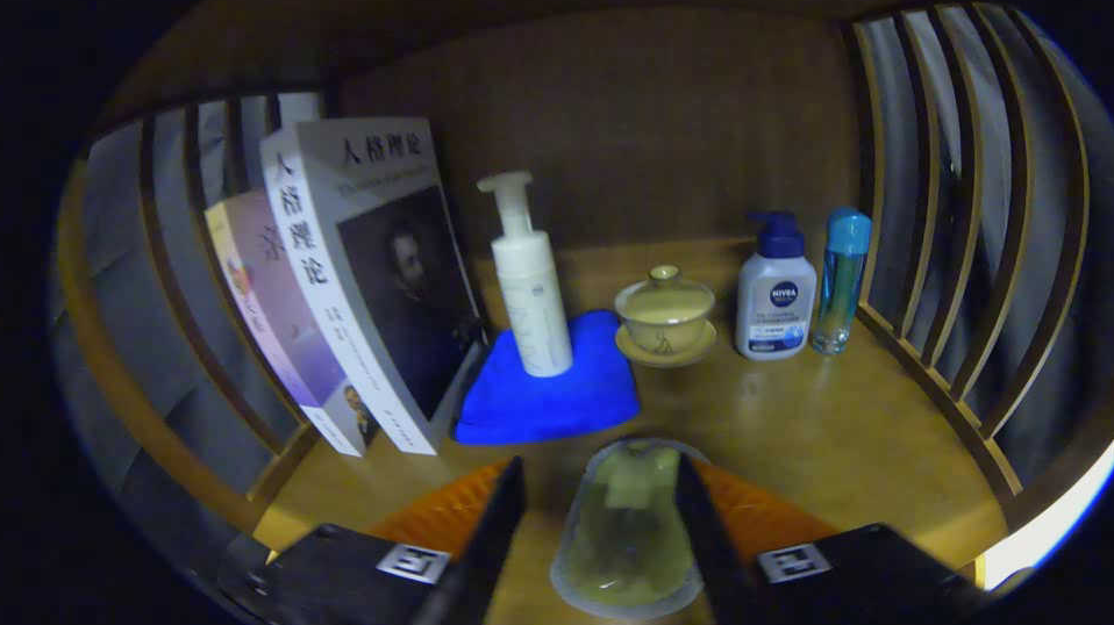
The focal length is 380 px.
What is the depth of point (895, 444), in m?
0.191
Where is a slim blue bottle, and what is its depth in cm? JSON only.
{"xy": [842, 282], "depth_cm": 26.0}
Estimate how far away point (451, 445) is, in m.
0.255
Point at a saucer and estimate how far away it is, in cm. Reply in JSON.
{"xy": [668, 360], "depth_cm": 29.9}
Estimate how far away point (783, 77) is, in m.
0.248
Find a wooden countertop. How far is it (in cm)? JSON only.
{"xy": [843, 437], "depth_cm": 21.1}
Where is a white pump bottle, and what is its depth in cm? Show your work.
Pixel: (531, 288)
Edges: (498, 281), (556, 269)
Apparent size = √((556 − 498)² + (281 − 269)²) = 59 px
Physical size ≈ 4.4 cm
Depth = focal length × physical size / apparent size = 380 × 4.4 / 59 = 28.3 cm
